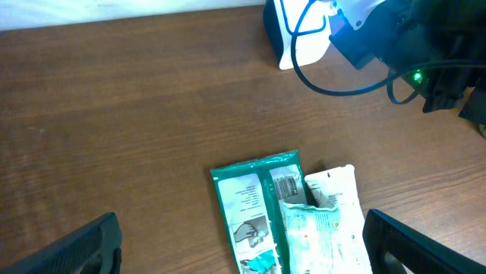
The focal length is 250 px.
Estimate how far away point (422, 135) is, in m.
0.47
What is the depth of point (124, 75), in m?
0.39
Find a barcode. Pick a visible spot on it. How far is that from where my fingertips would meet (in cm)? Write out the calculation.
Where the fingertips would meet: pixel (241, 225), depth ≈ 9.5 cm
Barcode: pixel (285, 186), depth ≈ 37.5 cm
Ahead = object depth − fingertip depth = 37.5 − 9.5 = 28.0 cm
Right of the fingertips ≈ 6.5 cm
Down from the fingertips ≈ 4.1 cm
Total distance = √(ahead² + right² + down²) = √(28.0² + 6.5² + 4.1²) = 29.0 cm
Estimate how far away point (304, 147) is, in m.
0.41
